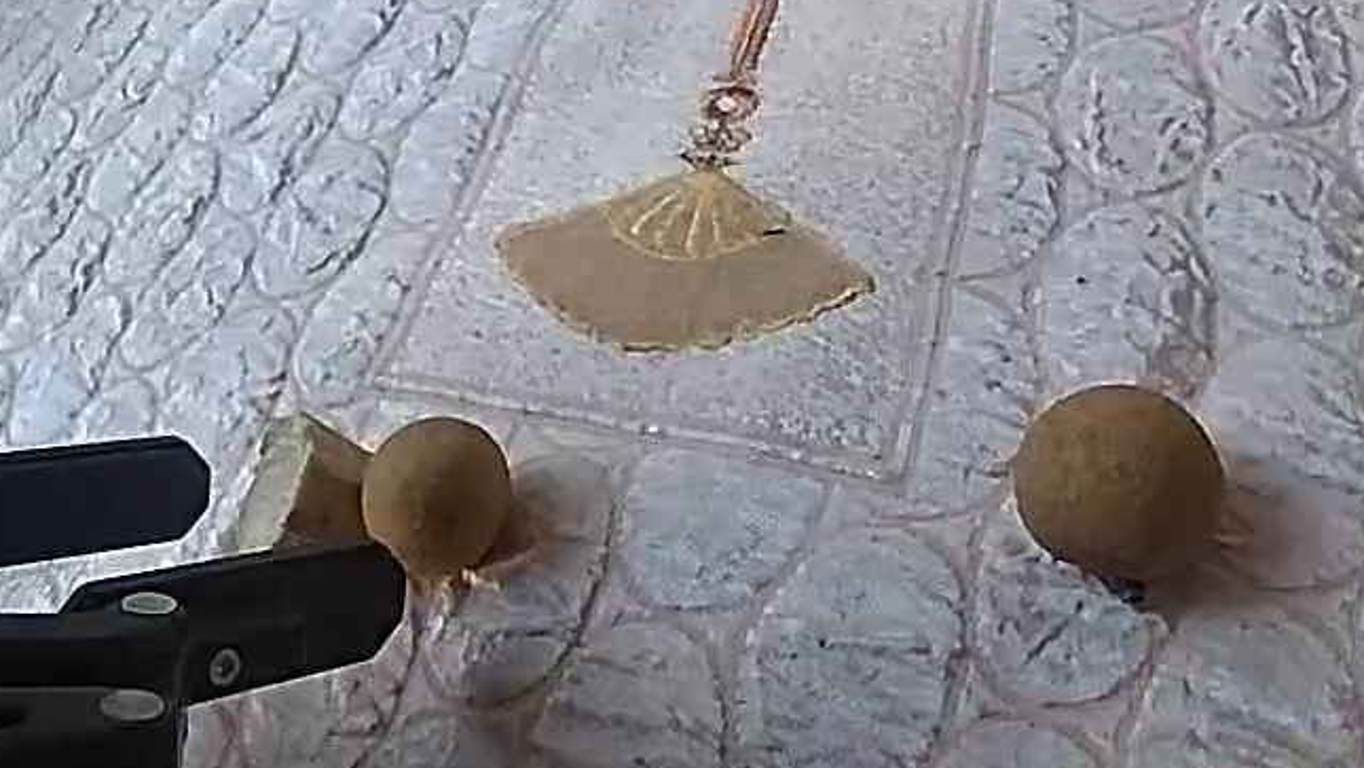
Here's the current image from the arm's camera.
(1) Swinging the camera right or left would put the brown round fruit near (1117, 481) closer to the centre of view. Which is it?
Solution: right
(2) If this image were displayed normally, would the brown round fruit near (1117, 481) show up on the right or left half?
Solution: right
